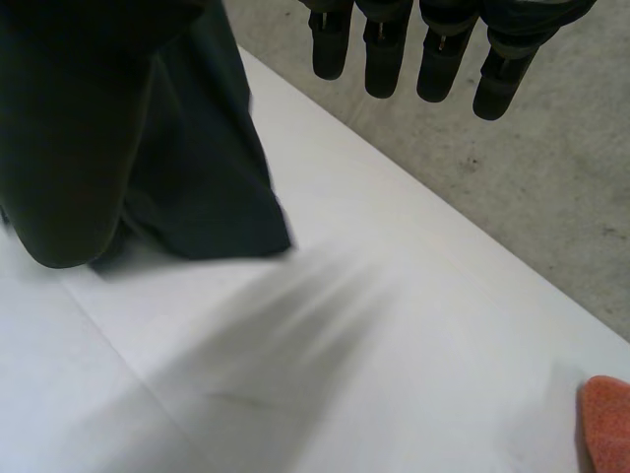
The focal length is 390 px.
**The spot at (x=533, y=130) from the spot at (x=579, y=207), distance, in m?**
0.125 metres

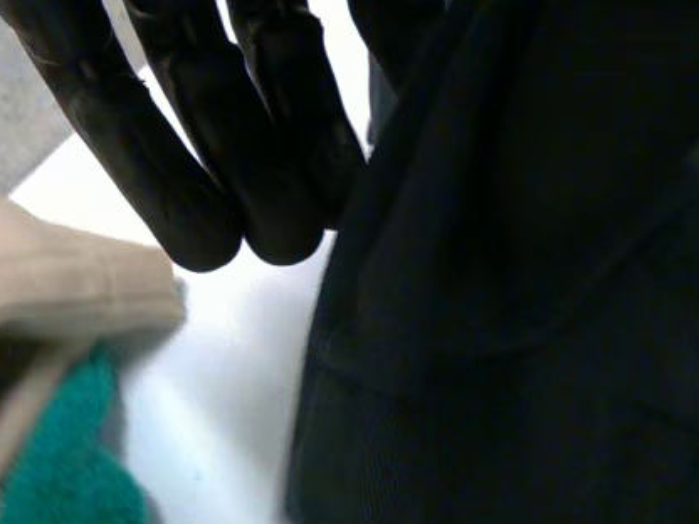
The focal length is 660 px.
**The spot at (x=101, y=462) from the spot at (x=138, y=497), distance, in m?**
0.017 metres

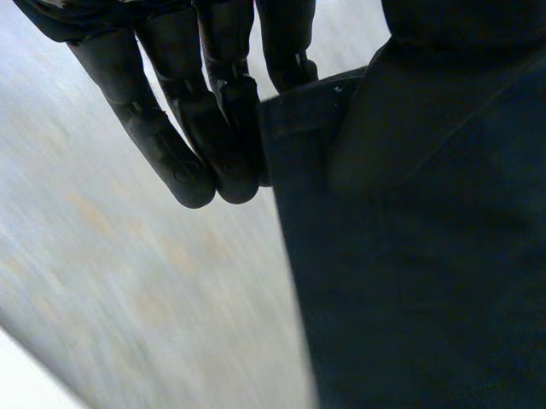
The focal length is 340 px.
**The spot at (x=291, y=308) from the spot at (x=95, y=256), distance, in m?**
0.431 metres

